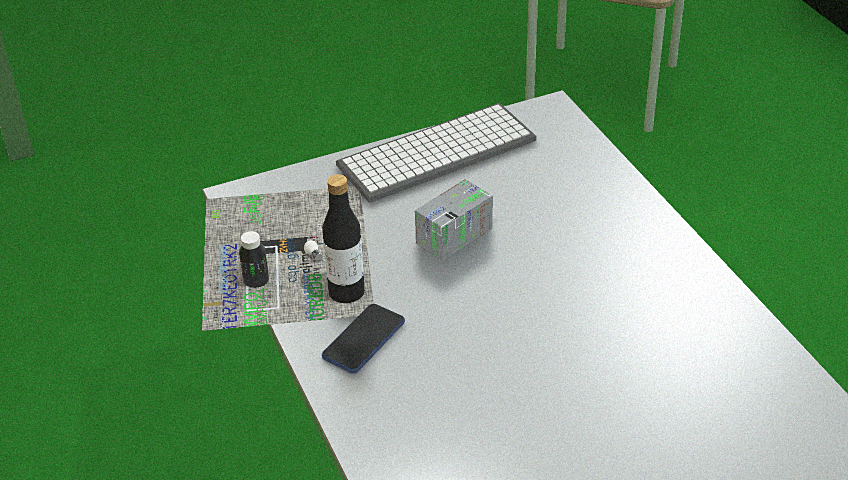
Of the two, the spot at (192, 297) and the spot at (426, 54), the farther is the spot at (426, 54).
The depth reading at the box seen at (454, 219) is 2.15 m.
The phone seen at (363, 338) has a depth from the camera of 2.03 m.
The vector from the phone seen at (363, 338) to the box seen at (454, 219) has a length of 0.27 m.
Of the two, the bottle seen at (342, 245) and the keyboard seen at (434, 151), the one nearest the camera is the bottle.
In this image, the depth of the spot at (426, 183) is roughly 2.34 m.
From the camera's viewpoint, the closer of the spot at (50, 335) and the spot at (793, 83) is the spot at (50, 335).
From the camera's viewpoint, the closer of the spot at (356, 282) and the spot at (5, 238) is the spot at (356, 282).
